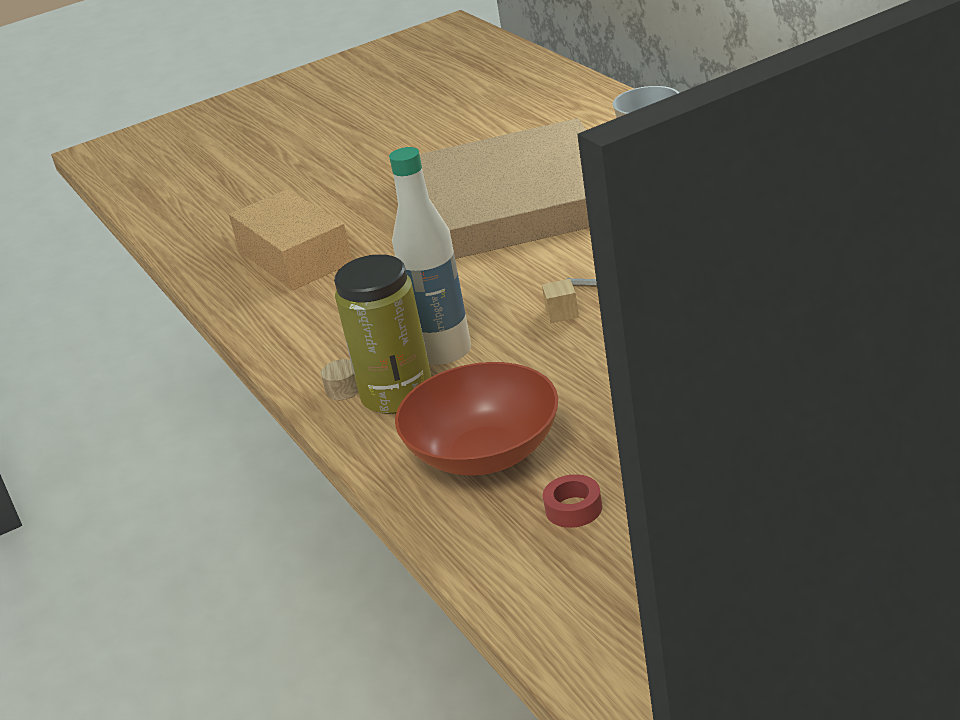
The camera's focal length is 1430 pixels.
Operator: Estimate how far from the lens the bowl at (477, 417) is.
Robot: 1.40 metres
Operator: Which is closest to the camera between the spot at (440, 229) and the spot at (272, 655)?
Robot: the spot at (440, 229)
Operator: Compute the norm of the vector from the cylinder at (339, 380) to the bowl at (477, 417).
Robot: 0.16 metres
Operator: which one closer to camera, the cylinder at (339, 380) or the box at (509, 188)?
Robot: the cylinder
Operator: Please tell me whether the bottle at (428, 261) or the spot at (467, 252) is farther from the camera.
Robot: the spot at (467, 252)
